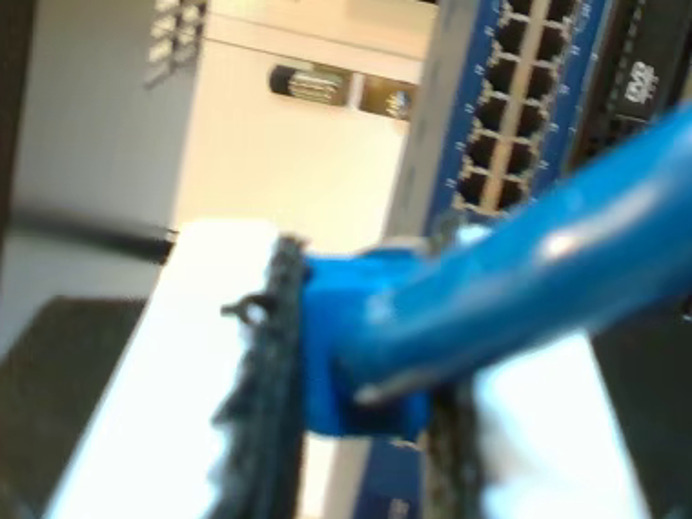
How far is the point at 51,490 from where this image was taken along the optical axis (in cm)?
7.0

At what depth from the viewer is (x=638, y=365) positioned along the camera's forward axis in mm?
84

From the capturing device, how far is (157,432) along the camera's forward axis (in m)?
0.076

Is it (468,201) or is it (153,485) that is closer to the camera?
(153,485)

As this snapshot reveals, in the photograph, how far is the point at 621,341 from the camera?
87 millimetres

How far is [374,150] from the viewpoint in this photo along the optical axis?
2.769m

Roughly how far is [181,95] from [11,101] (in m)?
0.305

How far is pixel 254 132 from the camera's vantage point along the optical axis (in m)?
2.786

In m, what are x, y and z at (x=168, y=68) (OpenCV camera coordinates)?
(-0.102, -0.110, 0.646)

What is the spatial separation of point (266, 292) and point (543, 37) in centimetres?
31.2

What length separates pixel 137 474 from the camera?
72 mm

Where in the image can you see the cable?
(674, 177)

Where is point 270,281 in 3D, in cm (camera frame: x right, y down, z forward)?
(-0.7, 0.2, 9.7)

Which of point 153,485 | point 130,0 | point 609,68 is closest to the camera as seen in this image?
point 153,485

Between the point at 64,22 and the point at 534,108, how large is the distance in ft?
0.602

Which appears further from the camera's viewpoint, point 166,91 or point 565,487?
point 166,91

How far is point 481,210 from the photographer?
1.322ft

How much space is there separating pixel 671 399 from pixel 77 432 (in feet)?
0.137
